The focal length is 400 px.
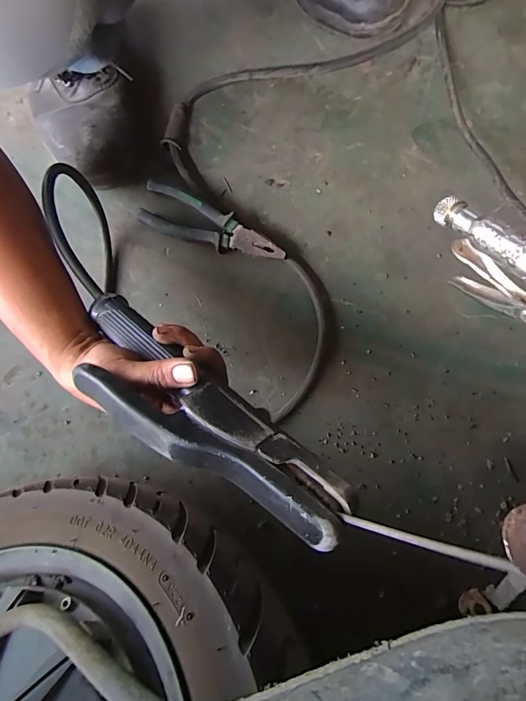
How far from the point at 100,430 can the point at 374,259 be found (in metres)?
0.361

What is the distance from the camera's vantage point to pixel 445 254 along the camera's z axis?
0.460m

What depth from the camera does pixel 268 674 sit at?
0.220 meters

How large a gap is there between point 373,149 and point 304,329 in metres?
0.247

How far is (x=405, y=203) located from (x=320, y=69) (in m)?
0.207

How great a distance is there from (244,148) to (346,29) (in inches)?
7.90

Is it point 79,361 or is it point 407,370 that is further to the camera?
point 407,370

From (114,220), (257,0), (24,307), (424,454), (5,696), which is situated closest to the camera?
(5,696)

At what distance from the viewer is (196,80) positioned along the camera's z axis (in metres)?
0.513

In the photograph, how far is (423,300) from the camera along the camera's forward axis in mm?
454

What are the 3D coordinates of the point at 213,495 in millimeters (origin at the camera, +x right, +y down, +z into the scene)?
(-52, 151, 414)

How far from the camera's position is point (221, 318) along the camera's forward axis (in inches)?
17.63

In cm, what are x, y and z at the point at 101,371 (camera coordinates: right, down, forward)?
(-11.1, 1.4, 27.2)

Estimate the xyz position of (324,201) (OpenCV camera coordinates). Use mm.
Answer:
(74, -179, 477)

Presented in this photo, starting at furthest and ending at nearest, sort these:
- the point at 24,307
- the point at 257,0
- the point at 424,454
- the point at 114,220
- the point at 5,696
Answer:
the point at 257,0
the point at 114,220
the point at 424,454
the point at 24,307
the point at 5,696

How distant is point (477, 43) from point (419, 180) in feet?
0.710

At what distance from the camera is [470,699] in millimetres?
93

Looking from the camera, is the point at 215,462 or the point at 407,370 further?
the point at 407,370

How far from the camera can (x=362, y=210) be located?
0.475m

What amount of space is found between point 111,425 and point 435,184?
0.470 m

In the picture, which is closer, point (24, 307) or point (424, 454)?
point (24, 307)

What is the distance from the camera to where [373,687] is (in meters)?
0.105

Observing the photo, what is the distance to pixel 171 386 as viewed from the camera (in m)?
0.281
